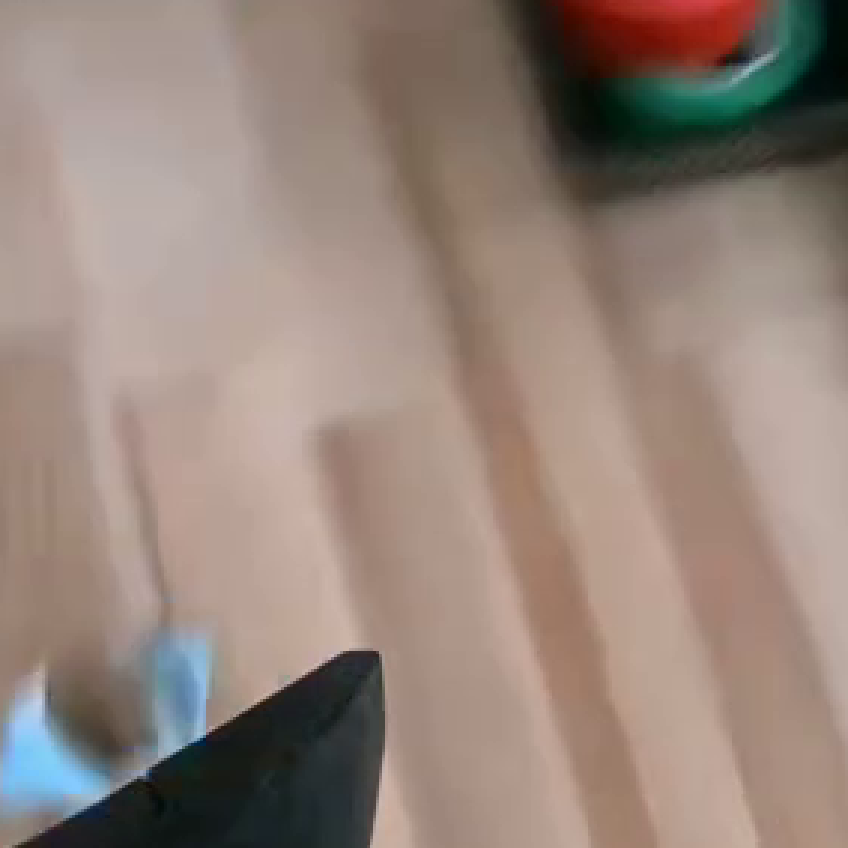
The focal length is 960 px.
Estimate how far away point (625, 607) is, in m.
0.272
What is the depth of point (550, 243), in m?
0.285
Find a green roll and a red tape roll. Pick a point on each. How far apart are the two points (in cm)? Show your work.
Green roll: pixel (670, 100), depth ≈ 26.5 cm
Red tape roll: pixel (643, 25), depth ≈ 24.9 cm
Offset in the image plane ≈ 1.6 cm
Depth offset = 26.5 − 24.9 = 1.6 cm
Total distance = √(offset in the image plane² + depth offset²) = √(1.6² + 1.6²) = 2.3 cm
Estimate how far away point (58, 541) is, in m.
0.251
